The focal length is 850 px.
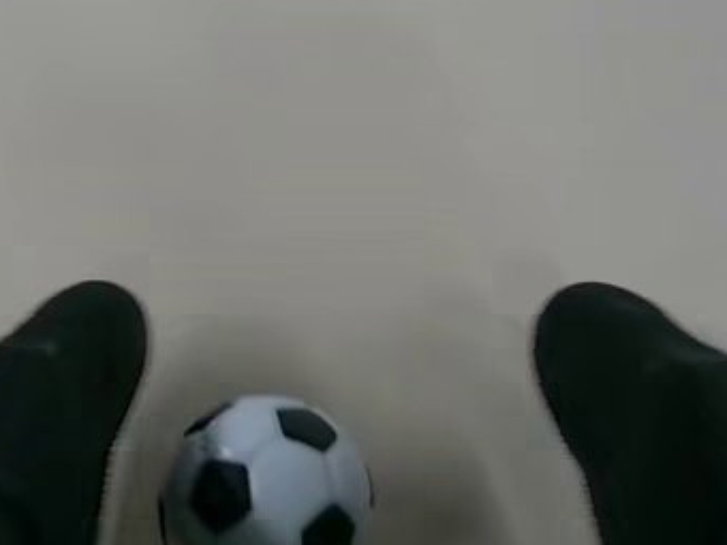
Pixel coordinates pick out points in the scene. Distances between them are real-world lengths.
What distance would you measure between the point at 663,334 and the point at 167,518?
5.6 cm

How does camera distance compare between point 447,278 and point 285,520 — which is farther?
point 447,278

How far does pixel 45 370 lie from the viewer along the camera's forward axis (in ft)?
0.252

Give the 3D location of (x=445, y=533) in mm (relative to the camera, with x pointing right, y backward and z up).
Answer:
(9, -97, -30)

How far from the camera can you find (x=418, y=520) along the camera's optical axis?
0.098 metres

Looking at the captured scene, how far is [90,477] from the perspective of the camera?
0.079 metres

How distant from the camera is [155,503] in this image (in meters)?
0.098

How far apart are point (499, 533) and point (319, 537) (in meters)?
0.023

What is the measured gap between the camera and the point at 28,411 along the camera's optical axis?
0.071 meters

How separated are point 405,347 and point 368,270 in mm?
15

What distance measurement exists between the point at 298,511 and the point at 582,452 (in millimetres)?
32

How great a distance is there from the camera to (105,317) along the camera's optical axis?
0.094 metres

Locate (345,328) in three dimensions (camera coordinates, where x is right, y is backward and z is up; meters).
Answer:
(-0.003, -0.115, -0.008)

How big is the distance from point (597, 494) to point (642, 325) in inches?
0.72

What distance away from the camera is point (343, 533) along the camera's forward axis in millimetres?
86

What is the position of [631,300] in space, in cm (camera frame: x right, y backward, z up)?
(3.0, -9.8, -0.3)

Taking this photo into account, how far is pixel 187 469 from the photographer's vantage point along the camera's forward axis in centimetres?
8.7

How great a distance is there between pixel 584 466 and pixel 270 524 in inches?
1.38

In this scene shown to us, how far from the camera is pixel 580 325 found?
9.7cm
